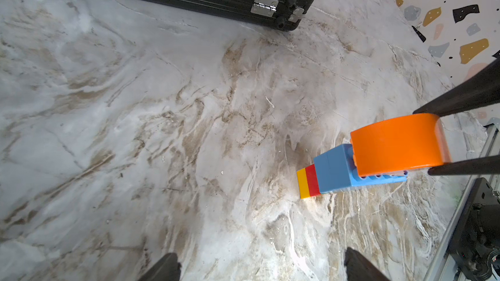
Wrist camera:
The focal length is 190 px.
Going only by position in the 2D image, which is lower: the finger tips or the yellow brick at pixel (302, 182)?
The finger tips.
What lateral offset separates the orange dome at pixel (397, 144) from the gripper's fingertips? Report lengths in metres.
0.084 metres to the right.
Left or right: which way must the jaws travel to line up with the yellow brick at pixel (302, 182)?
Right.
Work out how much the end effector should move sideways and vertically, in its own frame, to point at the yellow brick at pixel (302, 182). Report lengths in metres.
0.047 metres to the right / 0.046 metres down.
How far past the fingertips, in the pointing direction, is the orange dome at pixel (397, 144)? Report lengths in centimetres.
About 4.8 centimetres.
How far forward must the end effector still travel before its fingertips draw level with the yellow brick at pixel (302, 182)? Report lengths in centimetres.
About 12.5 centimetres.
